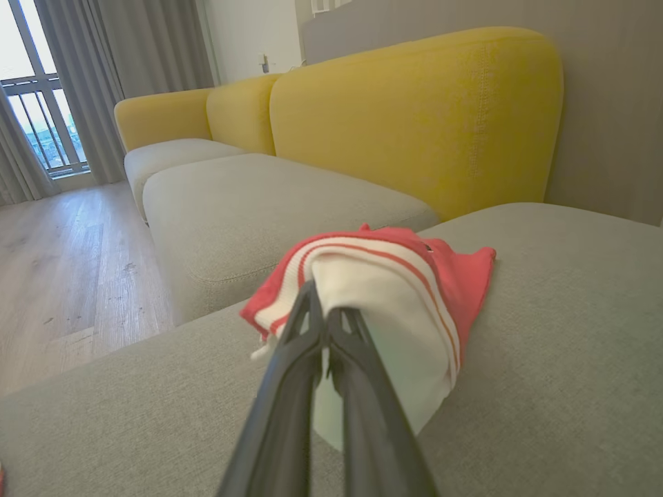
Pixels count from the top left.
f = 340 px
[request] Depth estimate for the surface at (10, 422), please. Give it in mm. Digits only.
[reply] 266
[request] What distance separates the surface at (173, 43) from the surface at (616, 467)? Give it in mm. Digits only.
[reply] 3765
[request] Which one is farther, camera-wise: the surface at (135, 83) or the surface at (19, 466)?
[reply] surface at (135, 83)
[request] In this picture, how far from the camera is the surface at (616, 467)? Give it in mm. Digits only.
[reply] 191
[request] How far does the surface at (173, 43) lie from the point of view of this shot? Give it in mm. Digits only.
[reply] 2996
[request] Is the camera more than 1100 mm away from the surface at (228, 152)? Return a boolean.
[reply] true
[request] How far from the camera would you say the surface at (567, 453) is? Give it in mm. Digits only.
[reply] 199
